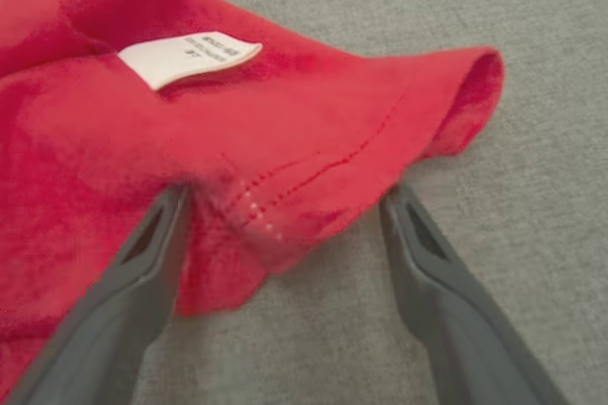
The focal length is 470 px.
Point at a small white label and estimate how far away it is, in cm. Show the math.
Pixel: (170, 60)
Opposite edges: (134, 70), (245, 42)
Apparent size = √((245 − 134)² + (70 − 42)²) = 114 px
True size ≈ 3.1 cm
Depth = focal length × true size / apparent size = 470 × 3.1 / 114 = 12.8 cm
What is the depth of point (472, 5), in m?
0.166
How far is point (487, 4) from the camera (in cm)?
16.6
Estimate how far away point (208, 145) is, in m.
0.109
